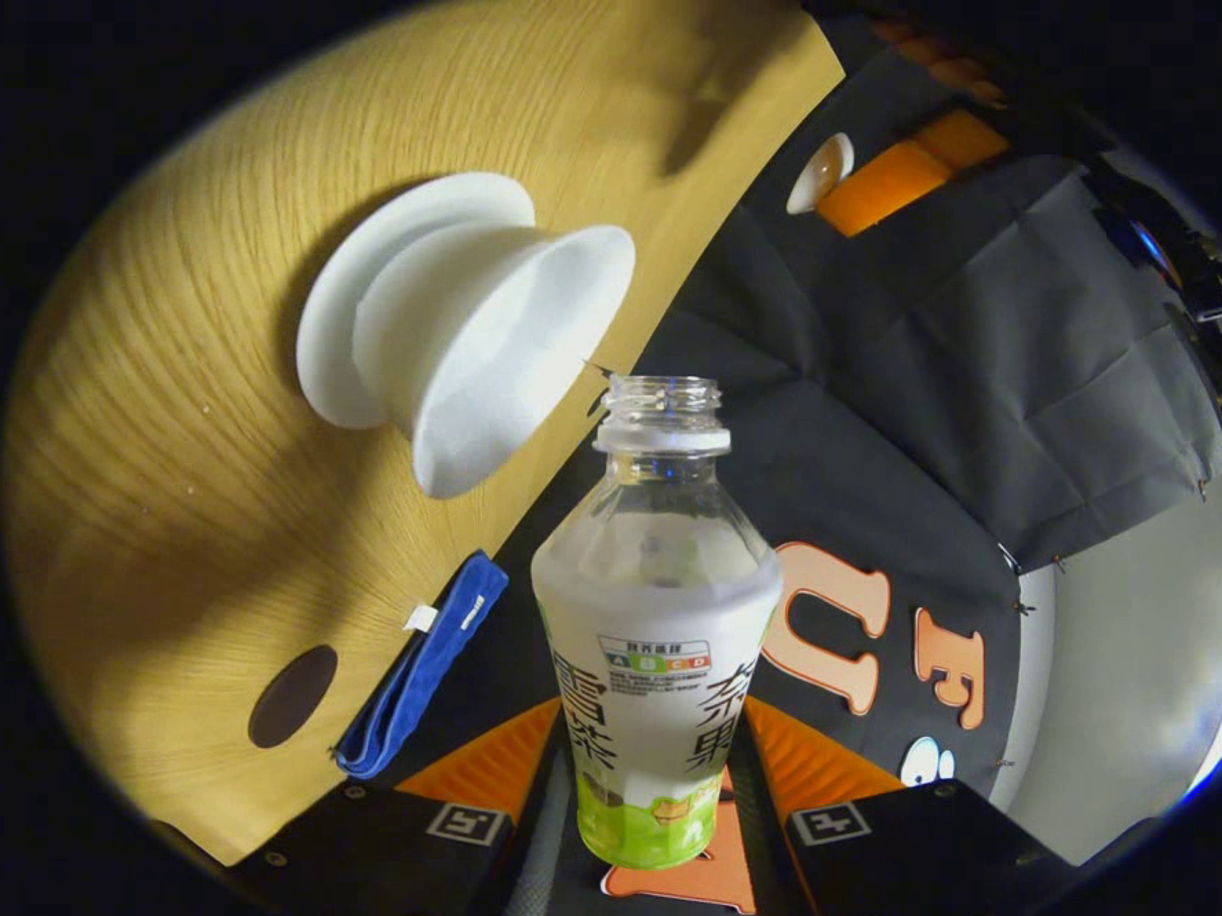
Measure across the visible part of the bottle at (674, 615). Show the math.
Physical size ≈ 5.0 cm
Endpoints: (548, 641), (780, 595)
Size in pixels = √((780 - 548)² + (641 - 595)²) = 237 px
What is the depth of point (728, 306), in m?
0.79
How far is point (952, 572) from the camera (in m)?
0.87
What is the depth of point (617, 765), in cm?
9.7
